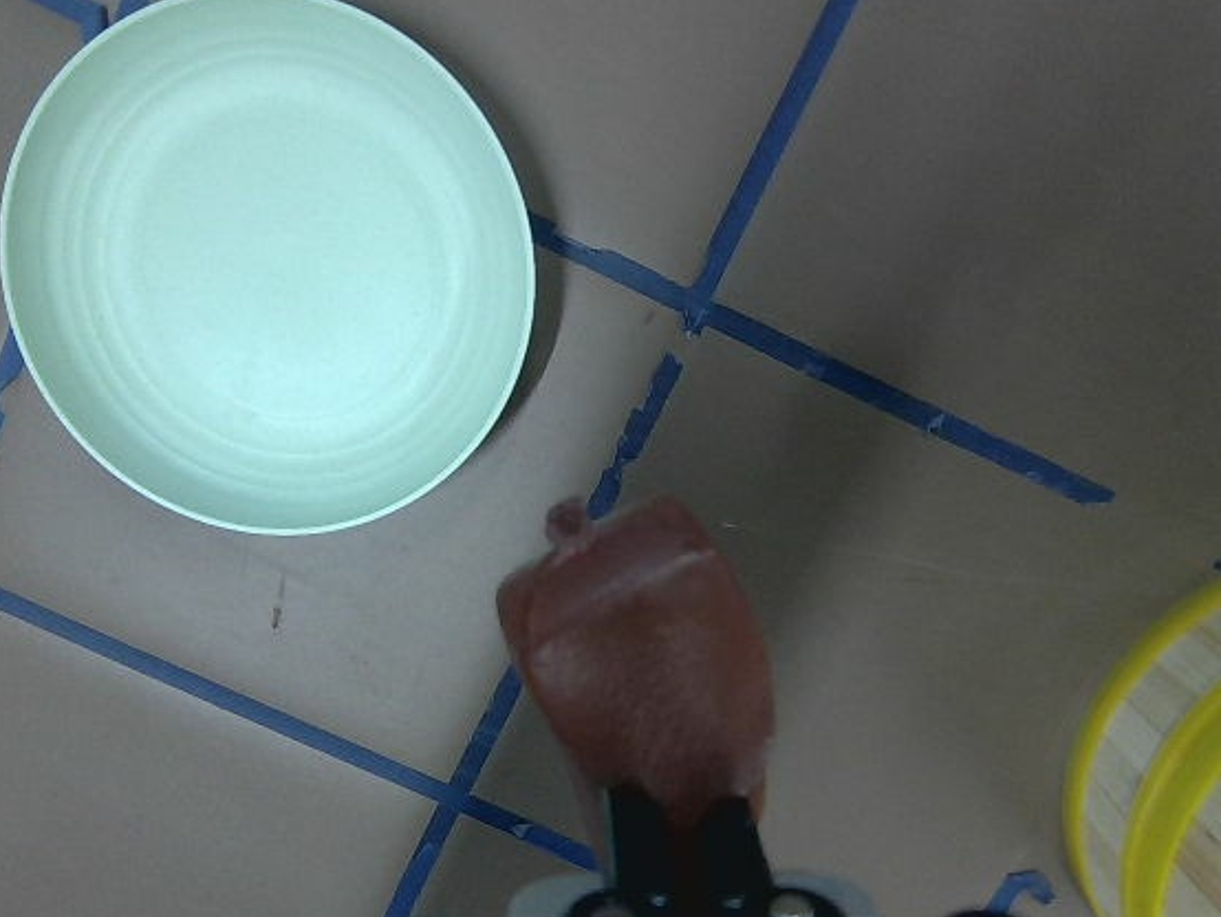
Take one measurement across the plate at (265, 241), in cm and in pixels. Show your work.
Actual span: about 19.8 cm
Opposite edges: (1, 260), (532, 260)
Span in pixels = 532 - 1 = 531 px
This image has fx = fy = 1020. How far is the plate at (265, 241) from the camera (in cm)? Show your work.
Distance from the camera = focal length * actual span / span in pixels = 1020 * 19.8 / 531 = 38.0 cm
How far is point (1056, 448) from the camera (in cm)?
40.8
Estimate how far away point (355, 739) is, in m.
0.447
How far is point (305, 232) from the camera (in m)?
0.395
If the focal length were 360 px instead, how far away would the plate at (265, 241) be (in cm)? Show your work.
Distance from the camera = focal length * actual span / span in pixels = 360 * 19.8 / 531 = 13.4 cm
